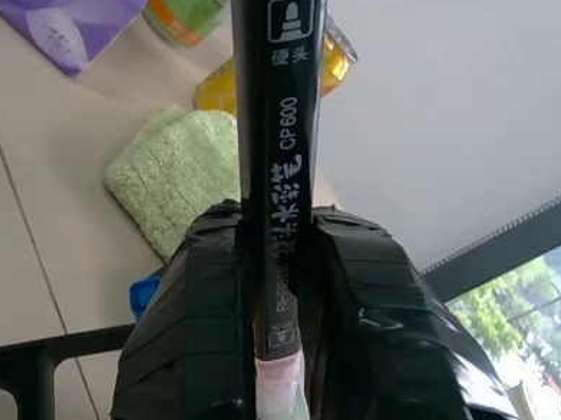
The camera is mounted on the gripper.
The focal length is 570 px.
Query: Which is the far one, point column 296, row 101 or point column 3, row 63?
Result: point column 3, row 63
Query: Less than 30 in between the lens and point column 20, row 40? Write 1 for yes and 0 for no.
Result: 1
Query: Compute the norm of the vector from point column 45, row 410 to point column 296, row 101. In inches, please.
Result: 3.8 in
